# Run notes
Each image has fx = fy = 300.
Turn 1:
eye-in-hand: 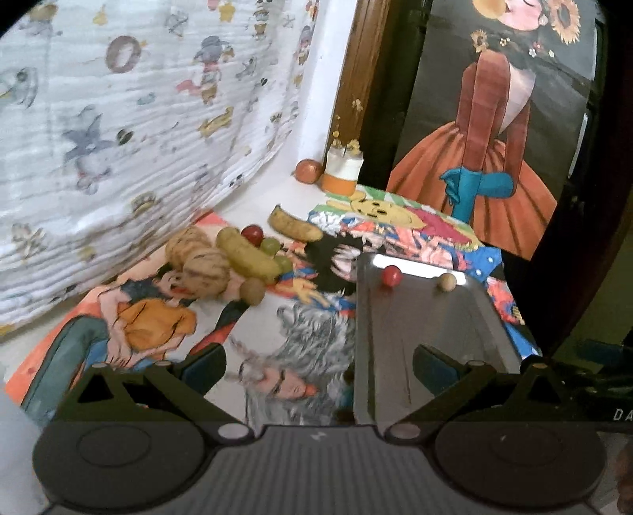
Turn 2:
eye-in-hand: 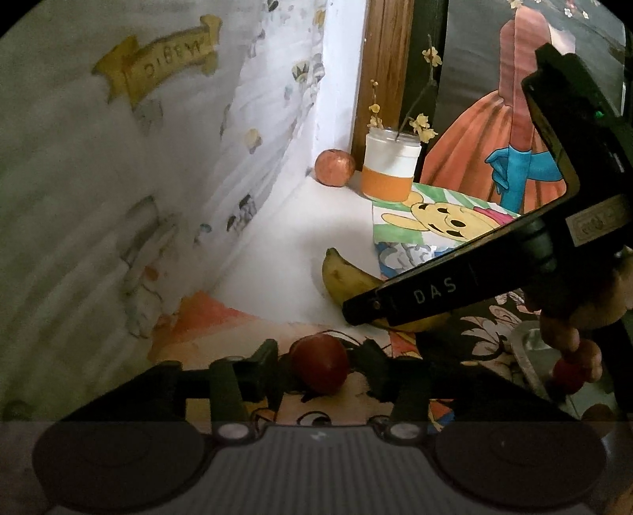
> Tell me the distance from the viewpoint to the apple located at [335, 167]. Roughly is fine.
426 mm
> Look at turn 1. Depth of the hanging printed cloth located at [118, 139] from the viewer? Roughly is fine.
191 mm
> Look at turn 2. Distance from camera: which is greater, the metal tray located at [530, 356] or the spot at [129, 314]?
the metal tray located at [530, 356]
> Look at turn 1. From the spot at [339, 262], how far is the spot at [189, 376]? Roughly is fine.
321 mm
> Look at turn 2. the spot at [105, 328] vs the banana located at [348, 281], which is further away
the banana located at [348, 281]
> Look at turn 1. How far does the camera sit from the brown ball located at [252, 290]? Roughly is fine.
288 mm
